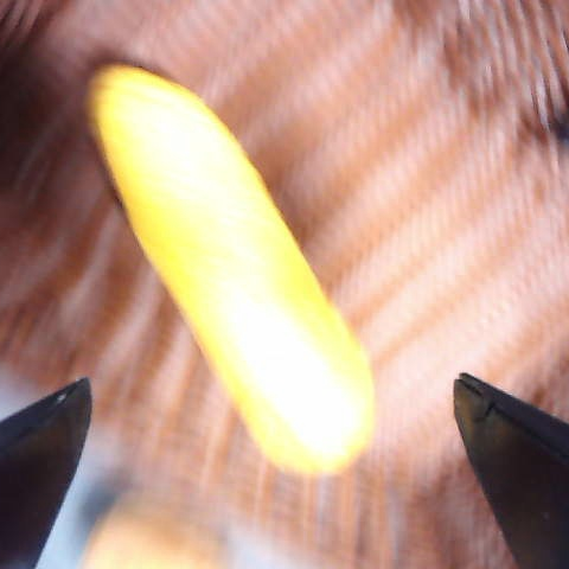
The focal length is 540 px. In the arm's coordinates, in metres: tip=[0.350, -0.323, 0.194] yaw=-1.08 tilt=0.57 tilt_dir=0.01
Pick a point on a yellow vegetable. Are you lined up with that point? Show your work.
Yellow vegetable: pixel (291, 364)
Where the gripper would land: (221, 383)
Error right in the picture ≈ 0.023 m
Error up in the picture ≈ 0.007 m
Picture right, in the arm's axes = (cos(yaw), sin(yaw)) = (cos(-1.08), sin(-1.08)) = (0.471, -0.882)
Picture up, in the arm's axes = (-sin(yaw), cos(yaw)) = (0.882, 0.471)
Move = error right · picture right + error up · picture up = 0.023 · (0.471, -0.882) + 0.007 · (0.882, 0.471) = (0.017, -0.017) m
Target = tip + move = (0.350, -0.323) + (0.017, -0.017) = (0.367, -0.340) m
Distance to move = √(0.017² + (-0.017)²) = 0.024 m
Lined up (within 0.02 m)? 0.024 ≥ 0.02, so no
